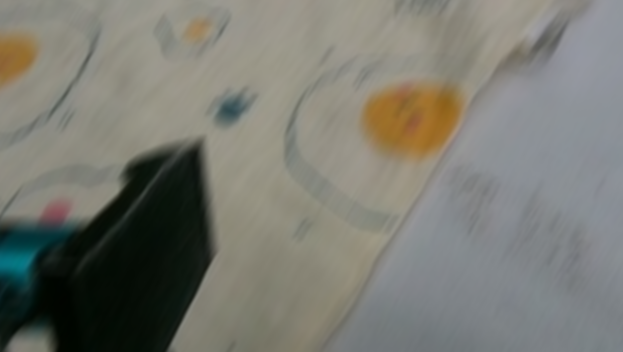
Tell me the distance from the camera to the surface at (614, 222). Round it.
15 cm

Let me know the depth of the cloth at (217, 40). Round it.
23 cm

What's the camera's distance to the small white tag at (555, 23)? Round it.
21 cm

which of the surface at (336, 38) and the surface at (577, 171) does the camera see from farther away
the surface at (336, 38)

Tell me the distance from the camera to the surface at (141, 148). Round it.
19 cm

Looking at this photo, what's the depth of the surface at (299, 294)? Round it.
15 cm

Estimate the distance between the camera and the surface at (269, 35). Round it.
23 cm

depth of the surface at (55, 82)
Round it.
22 cm

